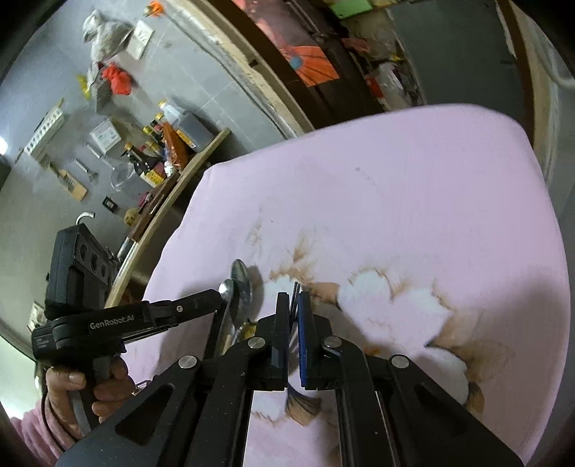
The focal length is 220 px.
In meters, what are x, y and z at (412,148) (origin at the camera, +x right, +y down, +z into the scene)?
(0.092, -0.071, 0.137)

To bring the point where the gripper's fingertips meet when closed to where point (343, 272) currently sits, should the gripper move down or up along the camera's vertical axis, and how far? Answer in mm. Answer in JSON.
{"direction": "up", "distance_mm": 19}

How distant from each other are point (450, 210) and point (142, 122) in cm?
120.2

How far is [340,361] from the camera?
7.1 centimetres

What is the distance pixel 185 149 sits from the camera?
69.6 centimetres

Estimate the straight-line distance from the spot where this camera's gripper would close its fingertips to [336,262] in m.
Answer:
0.038

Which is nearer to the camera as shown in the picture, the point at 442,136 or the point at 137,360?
the point at 442,136

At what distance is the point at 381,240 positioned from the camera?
0.122 meters

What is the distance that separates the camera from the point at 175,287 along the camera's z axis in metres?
0.247

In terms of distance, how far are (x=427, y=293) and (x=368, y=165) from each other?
0.356 ft

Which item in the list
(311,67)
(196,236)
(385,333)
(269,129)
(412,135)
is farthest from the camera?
(311,67)

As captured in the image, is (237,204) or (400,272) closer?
(400,272)

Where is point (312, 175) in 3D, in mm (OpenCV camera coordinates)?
(21, -62, 196)

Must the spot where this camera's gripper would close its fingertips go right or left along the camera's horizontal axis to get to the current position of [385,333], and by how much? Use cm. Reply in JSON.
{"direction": "right", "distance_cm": 4.5}

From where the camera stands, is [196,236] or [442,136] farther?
[196,236]

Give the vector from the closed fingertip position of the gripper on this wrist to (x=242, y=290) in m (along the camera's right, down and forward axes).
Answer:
(-0.037, 0.000, 0.037)

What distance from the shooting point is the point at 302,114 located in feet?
1.877

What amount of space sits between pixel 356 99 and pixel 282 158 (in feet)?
3.617

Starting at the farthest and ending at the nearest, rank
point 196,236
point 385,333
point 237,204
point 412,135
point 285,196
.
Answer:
point 196,236 > point 237,204 > point 285,196 > point 412,135 > point 385,333

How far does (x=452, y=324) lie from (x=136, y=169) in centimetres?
112.4

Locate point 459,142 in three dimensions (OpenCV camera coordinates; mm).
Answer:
(121, -71, 111)

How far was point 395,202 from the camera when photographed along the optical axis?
12.8 centimetres

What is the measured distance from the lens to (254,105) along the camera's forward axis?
0.543 m

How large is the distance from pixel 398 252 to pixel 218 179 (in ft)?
0.985

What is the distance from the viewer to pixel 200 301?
15.8 centimetres

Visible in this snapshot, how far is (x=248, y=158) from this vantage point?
30.3 centimetres

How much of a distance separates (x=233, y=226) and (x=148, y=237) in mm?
442
